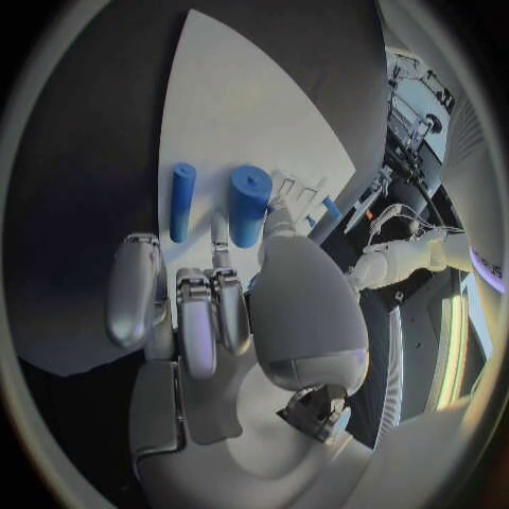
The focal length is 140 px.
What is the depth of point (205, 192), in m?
0.108
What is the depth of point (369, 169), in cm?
35.0
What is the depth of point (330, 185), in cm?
23.5
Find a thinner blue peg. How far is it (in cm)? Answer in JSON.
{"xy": [181, 203], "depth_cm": 8.2}
